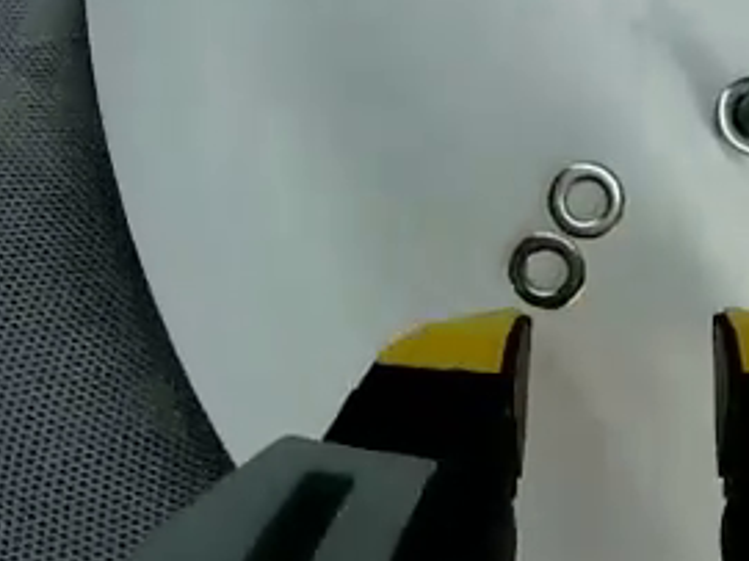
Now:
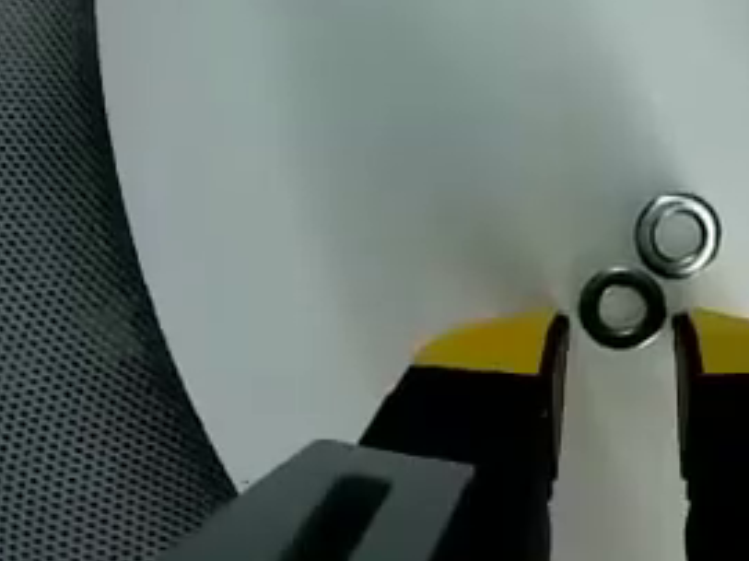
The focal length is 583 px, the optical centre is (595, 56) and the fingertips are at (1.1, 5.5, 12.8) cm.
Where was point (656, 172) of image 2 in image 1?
[561, 150]
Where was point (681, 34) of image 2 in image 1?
[569, 28]
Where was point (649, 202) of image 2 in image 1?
[557, 175]
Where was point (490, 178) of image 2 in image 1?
[427, 176]
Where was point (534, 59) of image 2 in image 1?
[451, 70]
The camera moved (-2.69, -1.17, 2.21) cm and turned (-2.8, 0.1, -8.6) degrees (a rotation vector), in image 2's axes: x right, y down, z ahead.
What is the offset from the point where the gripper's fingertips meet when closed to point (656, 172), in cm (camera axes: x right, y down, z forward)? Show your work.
In image 1: (561, 150)
Lens distortion: small
With the camera's turn undone = (561, 150) rotated by (2.8, -0.1, 8.6) degrees = (549, 115)
Parallax in x = 549 − 656 = -107 px
Pixels from centre = 549 − 595 = -46 px
Depth = (focal length × move right − pixels from centre × move ahead) / parallax = (583 × (-2.69) − (-46) × 2.21) / (-107) = (-1568.27 − (-101.66)) / (-107) = -1466.61 / (-107) = 13.7 cm
Right of the camera = (x − centre x) × depth / focal length = (656 − 595) × 13.7 / 583 = 1.4 cm
Down from the camera = (y − centre y) × depth / focal length = (172 − 56) × 13.7 / 583 = 2.7 cm
Offset = (right, down, depth) − fingertips = (1.4, 2.7, 13.7) − (1.1, 5.5, 12.8) = (0.3, -2.8, 0.9) cm
Would closing now pinch that exact spot? no
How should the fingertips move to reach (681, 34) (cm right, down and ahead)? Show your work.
In image 1: (569, 28)
Lens distortion: small
With the camera's turn undone = (569, 28) rotated by (2.8, -0.1, 8.6) degrees = (575, -4)
Parallax in x = 575 − 681 = -106 px
Pixels from centre = 575 − 595 = -20 px
Depth = (focal length × move right − pixels from centre × move ahead) / parallax = (583 × (-2.69) − (-20) × 2.21) / (-106) = (-1568.27 − (-44.2)) / (-106) = -1524.07 / (-106) = 14.4 cm
Right of the camera = (x − centre x) × depth / focal length = (681 − 595) × 14.4 / 583 = 2.1 cm
Down from the camera = (y − centre y) × depth / focal length = (34 − 56) × 14.4 / 583 = -0.5 cm
Offset = (right, down, depth) − fingertips = (2.1, -0.5, 14.4) − (1.1, 5.5, 12.8) = (1.0, -6.0, 1.6) cm
Would closing now pinch that exact spot? no
